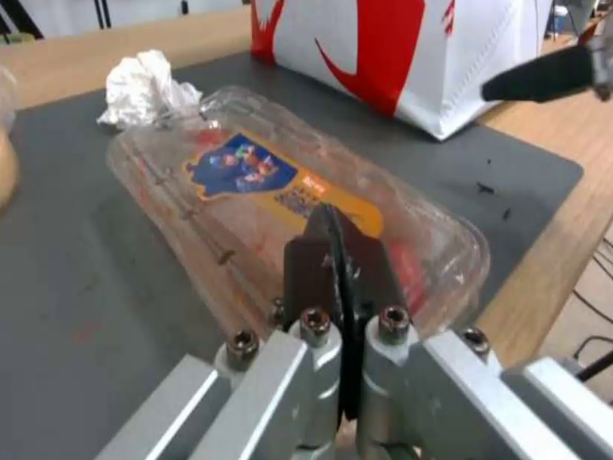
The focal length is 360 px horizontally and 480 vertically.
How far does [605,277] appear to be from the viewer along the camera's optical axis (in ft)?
4.58

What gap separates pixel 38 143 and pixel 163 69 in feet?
0.39

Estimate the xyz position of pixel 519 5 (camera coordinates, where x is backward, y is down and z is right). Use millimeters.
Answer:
(-320, -148, 187)

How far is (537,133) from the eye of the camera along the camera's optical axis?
0.33 m

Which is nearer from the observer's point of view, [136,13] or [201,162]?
[201,162]

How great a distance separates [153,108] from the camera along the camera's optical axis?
0.31m

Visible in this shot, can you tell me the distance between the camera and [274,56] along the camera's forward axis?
0.43m

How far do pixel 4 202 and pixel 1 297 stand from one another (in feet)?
0.24

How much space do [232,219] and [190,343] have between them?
0.05m

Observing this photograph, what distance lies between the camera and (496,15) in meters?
0.30

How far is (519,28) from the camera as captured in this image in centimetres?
33.1

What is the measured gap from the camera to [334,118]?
1.139 feet

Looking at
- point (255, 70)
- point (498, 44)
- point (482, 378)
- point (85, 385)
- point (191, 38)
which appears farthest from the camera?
point (191, 38)

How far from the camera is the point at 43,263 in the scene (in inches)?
7.96

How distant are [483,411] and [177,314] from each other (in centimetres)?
15.0

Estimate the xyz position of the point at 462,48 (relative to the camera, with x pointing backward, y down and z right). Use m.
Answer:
(-0.294, -0.110, 0.125)

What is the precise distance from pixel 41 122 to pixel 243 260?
29.0 centimetres

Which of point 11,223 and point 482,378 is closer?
point 482,378

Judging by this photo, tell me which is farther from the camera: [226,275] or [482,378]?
[226,275]

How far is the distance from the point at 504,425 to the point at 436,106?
27.2 centimetres

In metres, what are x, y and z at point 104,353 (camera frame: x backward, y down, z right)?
(-0.164, 0.043, -0.093)

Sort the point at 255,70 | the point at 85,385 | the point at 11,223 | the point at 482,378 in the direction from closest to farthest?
the point at 482,378 < the point at 85,385 < the point at 11,223 < the point at 255,70

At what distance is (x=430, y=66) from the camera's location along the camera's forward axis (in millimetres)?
293
